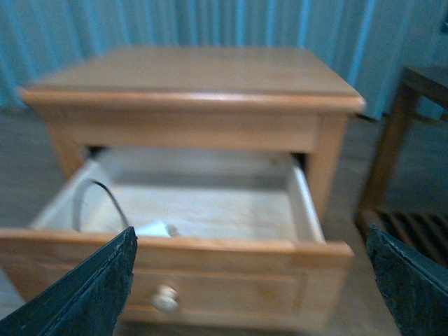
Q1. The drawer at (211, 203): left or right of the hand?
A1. left

